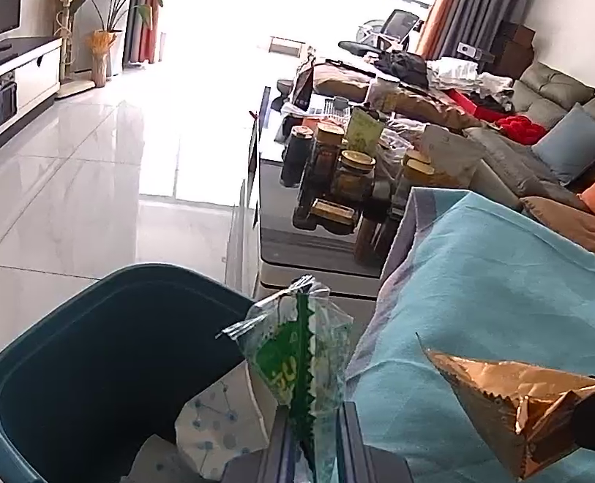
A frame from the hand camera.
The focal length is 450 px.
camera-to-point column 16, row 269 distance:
118cm
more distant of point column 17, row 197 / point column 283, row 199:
Point column 17, row 197
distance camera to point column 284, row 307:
12cm
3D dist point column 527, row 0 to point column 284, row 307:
401cm
